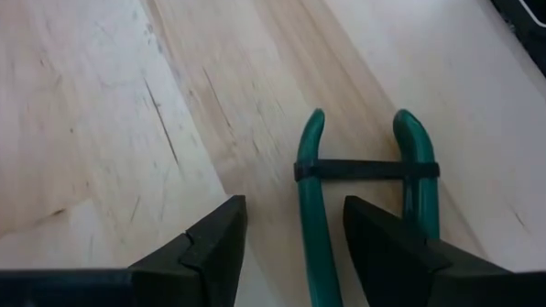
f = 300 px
depth of the pruners located at x=313, y=209
(in centimetres)
9.4 centimeters
Are the camera and the spot at pixel x=246, y=10 separated by more than 5 centimeters? Answer yes or no.
Yes
Compute the norm of the vector from the pruners located at x=313, y=209 to the spot at pixel x=348, y=194. (in centimetres)
1.9 centimeters
How far is the spot at pixel x=348, y=194 from where the picture was taken in centimetres?
10.6 centimeters
Give me the range from the camera to the spot at pixel x=399, y=211. (in centimetres)
10.6 centimeters
Depth estimate for the spot at pixel x=135, y=93, please. (in centimetres)
11.0 centimeters
If I'm looking through this camera, how far away is the spot at pixel x=2, y=214 in centimetres?
9.9 centimeters
